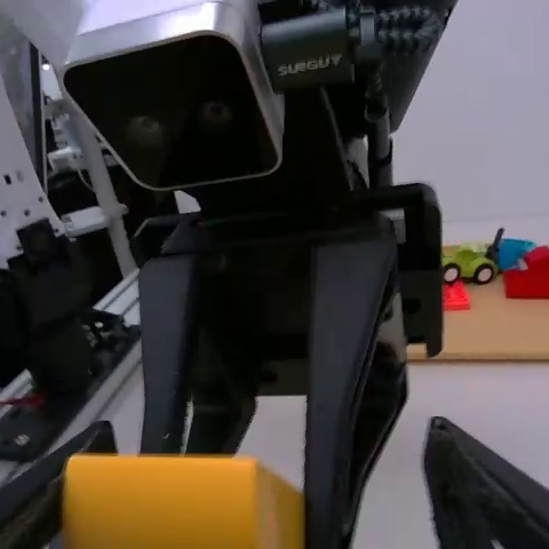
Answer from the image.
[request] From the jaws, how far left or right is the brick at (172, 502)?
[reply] 15mm to the left
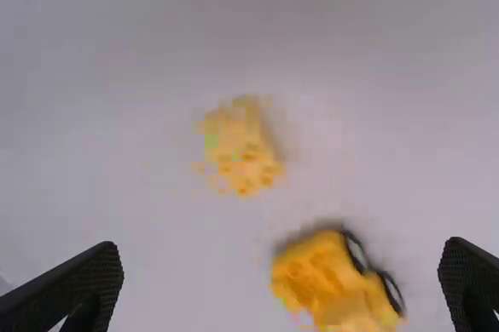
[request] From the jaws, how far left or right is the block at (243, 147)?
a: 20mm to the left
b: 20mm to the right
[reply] a: 20mm to the left
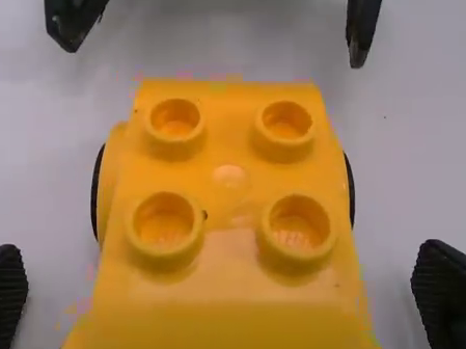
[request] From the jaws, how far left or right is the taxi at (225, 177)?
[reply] 1mm to the right
